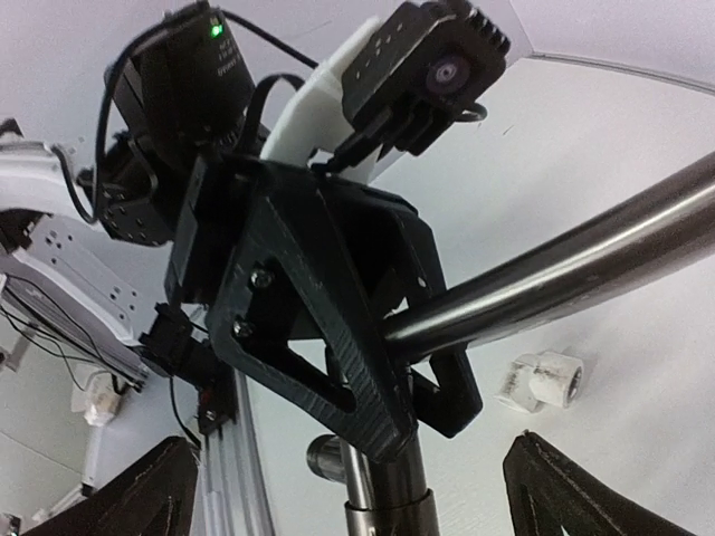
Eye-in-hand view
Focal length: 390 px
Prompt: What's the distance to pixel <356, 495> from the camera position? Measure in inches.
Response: 3.9

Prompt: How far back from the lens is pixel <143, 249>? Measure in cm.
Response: 60.4

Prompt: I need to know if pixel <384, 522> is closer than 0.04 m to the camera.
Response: no

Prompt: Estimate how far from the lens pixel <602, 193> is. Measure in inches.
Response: 13.1

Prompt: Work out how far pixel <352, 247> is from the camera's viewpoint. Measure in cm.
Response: 14.4

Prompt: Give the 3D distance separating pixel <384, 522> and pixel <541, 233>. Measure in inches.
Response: 13.4

